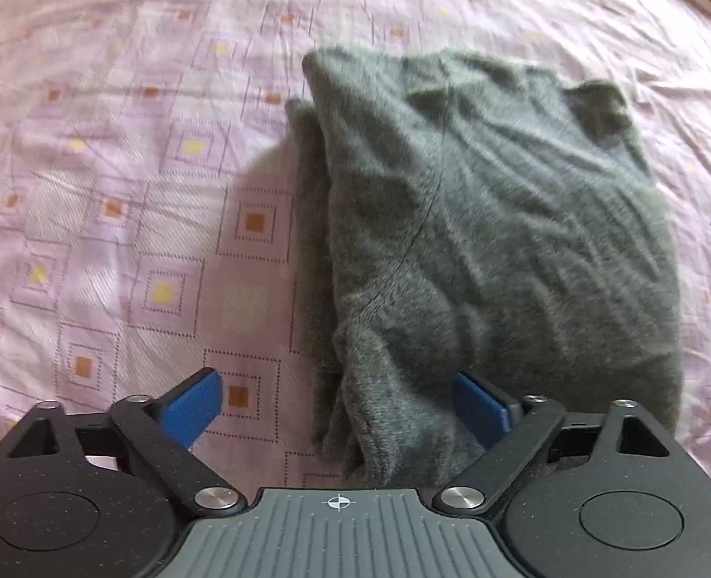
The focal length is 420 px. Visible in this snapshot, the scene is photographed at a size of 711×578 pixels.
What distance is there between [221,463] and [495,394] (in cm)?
12.8

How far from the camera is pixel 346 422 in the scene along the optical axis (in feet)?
0.562

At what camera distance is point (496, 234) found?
17.5cm

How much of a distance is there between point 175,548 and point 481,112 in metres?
0.229

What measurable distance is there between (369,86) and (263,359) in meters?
0.137

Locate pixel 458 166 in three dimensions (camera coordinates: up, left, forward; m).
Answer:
(0.057, -0.048, 0.184)

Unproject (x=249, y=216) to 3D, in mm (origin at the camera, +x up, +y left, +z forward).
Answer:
(37, 54, 208)

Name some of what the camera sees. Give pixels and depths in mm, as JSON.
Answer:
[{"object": "bed", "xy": [63, 185], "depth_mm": 198}]

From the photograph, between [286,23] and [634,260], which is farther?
[286,23]

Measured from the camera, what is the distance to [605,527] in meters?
0.049

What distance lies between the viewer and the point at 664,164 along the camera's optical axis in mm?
272

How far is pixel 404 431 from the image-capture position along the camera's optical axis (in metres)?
0.149

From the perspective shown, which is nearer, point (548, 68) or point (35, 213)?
point (35, 213)

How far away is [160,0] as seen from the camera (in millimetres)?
254

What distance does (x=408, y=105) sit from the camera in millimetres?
197

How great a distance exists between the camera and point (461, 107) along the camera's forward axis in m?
0.202

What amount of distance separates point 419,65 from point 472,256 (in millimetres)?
123

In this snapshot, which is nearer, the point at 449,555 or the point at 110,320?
the point at 449,555
